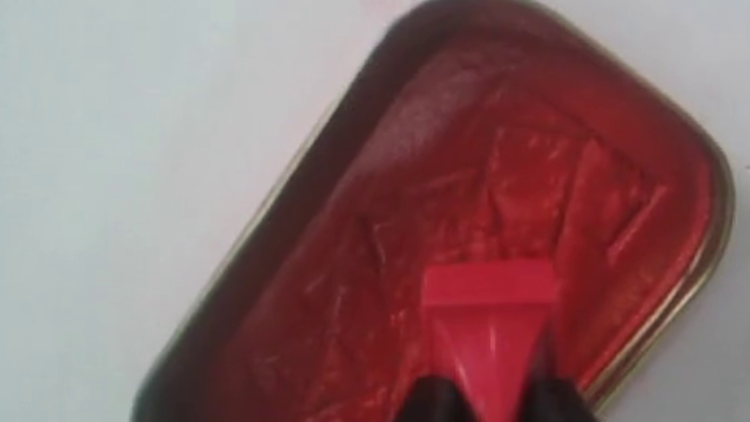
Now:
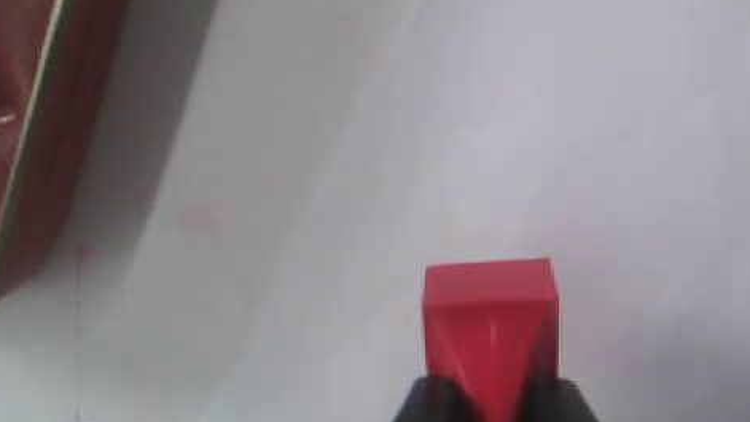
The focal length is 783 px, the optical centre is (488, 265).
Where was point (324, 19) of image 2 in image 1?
[709, 407]
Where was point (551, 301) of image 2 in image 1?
moved
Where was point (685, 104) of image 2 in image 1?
out of view
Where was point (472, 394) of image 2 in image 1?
moved
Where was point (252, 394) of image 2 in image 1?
out of view
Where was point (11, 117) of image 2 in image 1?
out of view
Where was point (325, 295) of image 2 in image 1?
out of view
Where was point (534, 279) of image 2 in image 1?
moved
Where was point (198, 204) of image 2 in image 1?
out of view
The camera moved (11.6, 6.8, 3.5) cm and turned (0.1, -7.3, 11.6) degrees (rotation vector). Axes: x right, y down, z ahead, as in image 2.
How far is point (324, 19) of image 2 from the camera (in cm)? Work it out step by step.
Same point in image 1: (709, 407)
Lens distortion: small
With the camera's turn undone = (709, 407) rotated by (-0.1, 7.3, -11.6) degrees = (847, 355)
Shift in x = 847 − 324 = 523 px
Pixels from centre = 847 − 488 = 359 px
Depth = (focal length × move right − pixels from centre × move ahead) ÷ shift = (783 × 11.6 − 359 × 3.5) ÷ 523 = (9082.8 − 1256.5) ÷ 523 = 7826.3 ÷ 523 = 15.0 cm
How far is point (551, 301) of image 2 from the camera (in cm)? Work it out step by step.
Same point in image 1: it moved, so can't triangulate
Depth ≈ 10.8 cm
